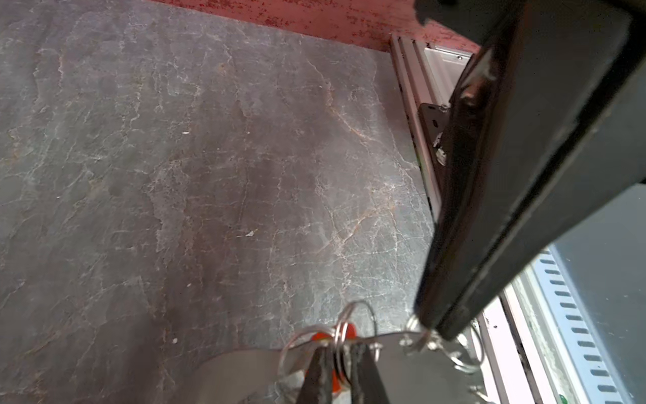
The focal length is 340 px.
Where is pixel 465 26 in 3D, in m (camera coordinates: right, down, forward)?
(0.045, -0.052, 0.102)

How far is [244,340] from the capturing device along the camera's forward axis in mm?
260

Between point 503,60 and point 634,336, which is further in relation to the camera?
point 634,336

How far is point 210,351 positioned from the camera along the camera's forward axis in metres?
0.25

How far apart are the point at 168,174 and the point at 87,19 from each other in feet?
0.98

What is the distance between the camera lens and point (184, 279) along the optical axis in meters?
0.28

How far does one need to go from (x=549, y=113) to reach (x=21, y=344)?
0.31 metres

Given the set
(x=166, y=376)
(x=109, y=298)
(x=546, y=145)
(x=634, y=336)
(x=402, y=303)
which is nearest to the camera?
(x=546, y=145)

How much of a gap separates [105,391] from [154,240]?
10.1 centimetres

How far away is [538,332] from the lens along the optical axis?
0.997 feet

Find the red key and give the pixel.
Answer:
(348, 332)

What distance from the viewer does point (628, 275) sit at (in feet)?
1.19

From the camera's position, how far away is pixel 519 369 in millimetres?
283

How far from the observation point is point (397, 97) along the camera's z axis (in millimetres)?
496

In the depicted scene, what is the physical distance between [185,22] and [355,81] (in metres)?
0.27

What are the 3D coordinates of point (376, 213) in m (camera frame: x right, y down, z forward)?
(0.056, 0.010, 0.352)

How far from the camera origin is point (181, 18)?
20.05 inches

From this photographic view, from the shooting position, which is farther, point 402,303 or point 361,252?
point 361,252
